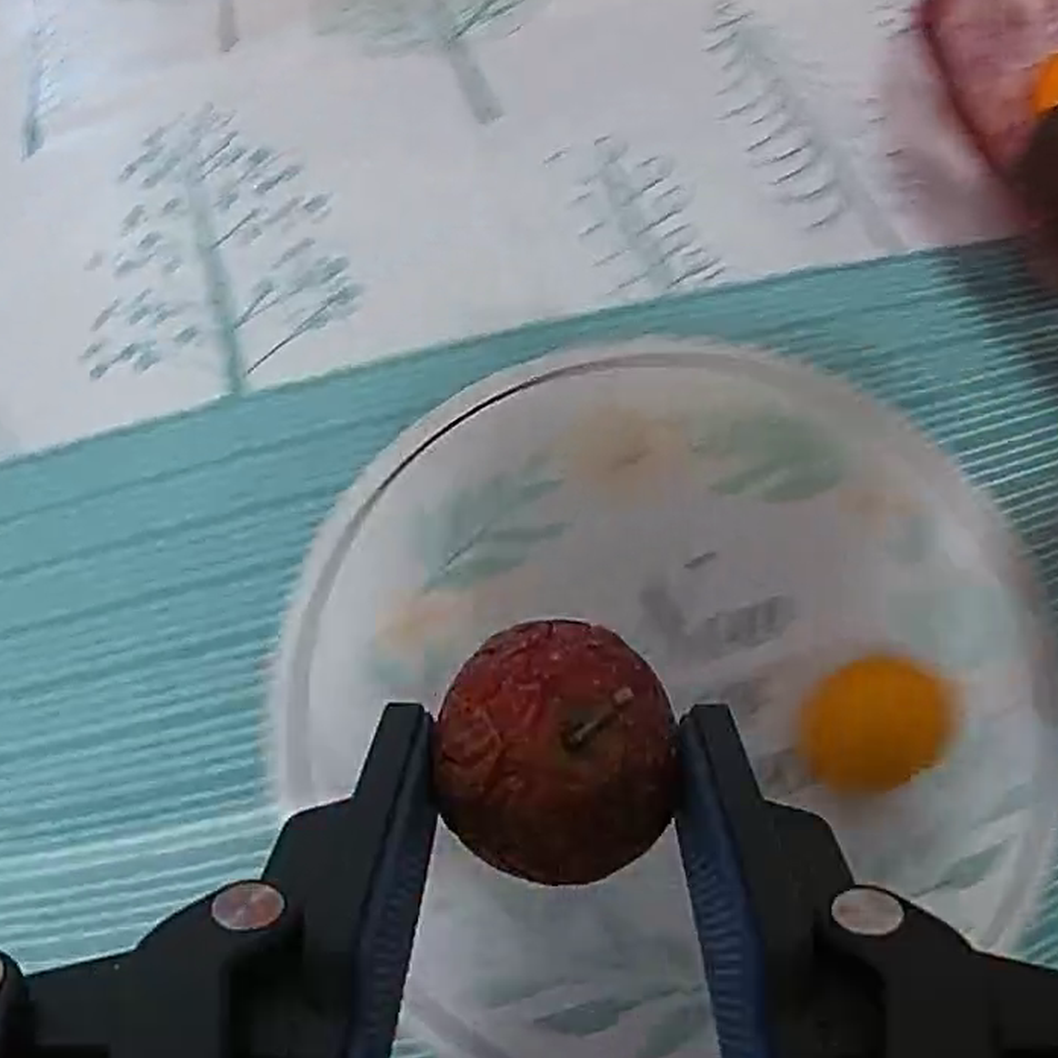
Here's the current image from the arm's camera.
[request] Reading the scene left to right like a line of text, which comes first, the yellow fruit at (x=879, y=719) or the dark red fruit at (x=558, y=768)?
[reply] the dark red fruit
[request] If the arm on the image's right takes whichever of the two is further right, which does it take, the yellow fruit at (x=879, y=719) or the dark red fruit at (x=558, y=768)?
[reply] the yellow fruit
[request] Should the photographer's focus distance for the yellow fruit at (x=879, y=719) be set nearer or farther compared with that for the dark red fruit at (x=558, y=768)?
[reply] farther
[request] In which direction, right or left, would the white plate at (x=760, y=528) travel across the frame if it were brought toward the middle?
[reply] left
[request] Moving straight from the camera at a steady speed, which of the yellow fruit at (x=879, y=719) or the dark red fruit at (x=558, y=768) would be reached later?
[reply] the yellow fruit
